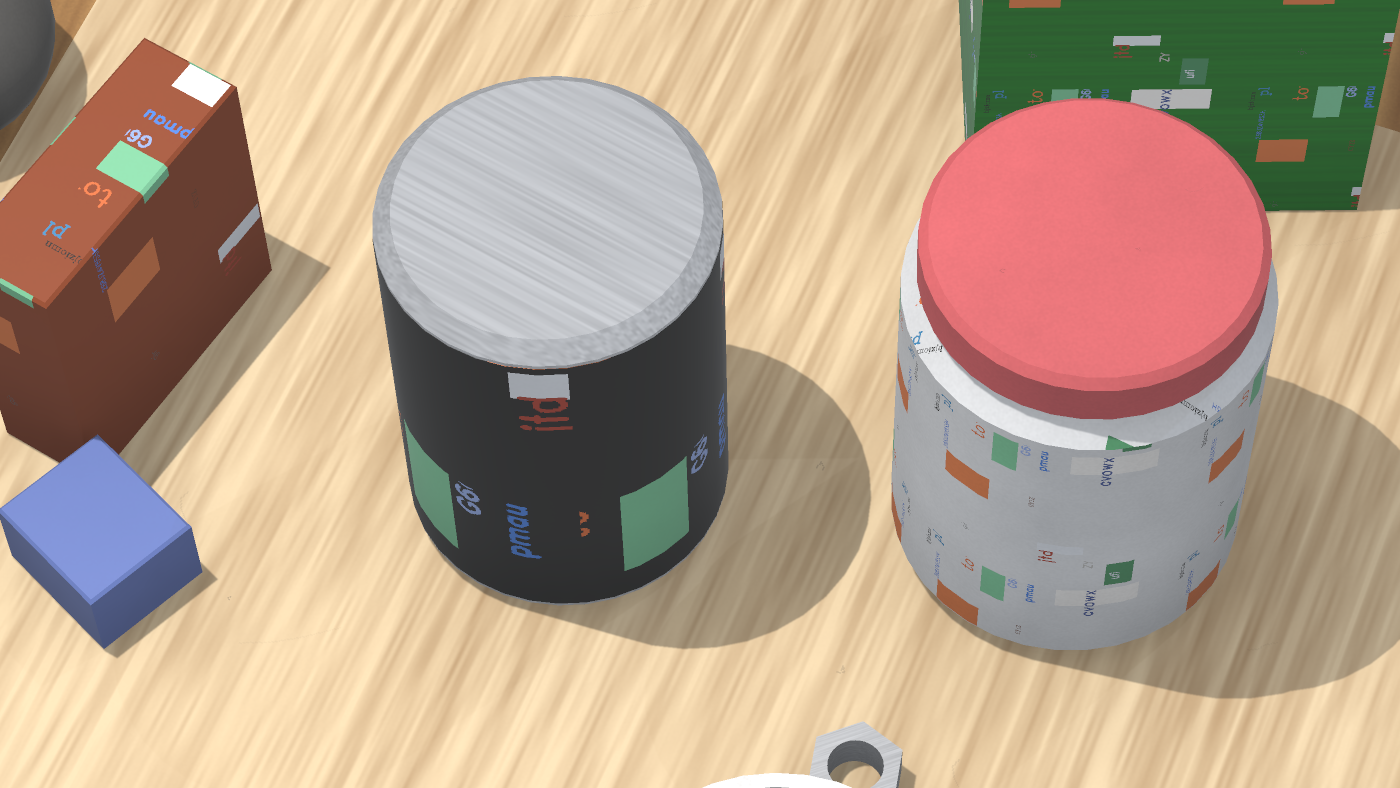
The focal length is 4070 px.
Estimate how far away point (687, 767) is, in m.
0.907
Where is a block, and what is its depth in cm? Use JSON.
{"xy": [100, 541], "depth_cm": 91.5}
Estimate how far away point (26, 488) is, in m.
0.923
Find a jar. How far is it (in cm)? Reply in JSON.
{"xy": [1080, 372], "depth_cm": 82.7}
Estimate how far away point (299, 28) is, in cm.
101.7
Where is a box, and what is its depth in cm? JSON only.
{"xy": [125, 253], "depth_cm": 90.5}
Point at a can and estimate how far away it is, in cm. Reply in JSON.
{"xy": [557, 336], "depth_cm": 83.7}
